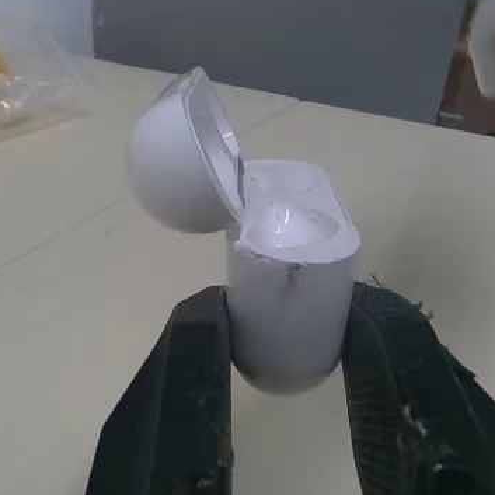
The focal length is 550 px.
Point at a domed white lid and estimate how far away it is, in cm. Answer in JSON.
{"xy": [185, 166], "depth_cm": 7.8}
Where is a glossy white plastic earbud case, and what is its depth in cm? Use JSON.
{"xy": [293, 243], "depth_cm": 8.0}
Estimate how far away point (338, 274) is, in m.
0.078
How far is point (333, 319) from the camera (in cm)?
8.0
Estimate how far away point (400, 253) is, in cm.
33.0
